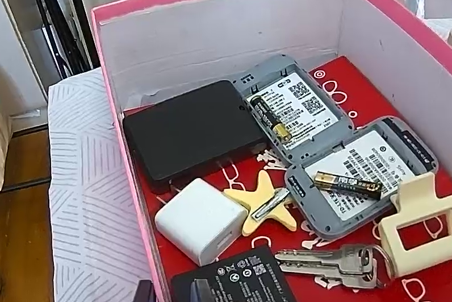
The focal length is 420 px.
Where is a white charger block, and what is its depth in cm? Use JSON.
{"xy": [200, 220], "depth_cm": 24.9}
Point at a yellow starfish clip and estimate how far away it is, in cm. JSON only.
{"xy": [254, 200], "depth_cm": 26.2}
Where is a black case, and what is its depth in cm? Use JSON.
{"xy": [200, 131], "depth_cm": 29.2}
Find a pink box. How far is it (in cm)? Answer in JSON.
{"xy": [163, 43], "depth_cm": 29.9}
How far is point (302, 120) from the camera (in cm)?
29.0
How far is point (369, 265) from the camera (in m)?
0.219
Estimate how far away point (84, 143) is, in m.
0.336
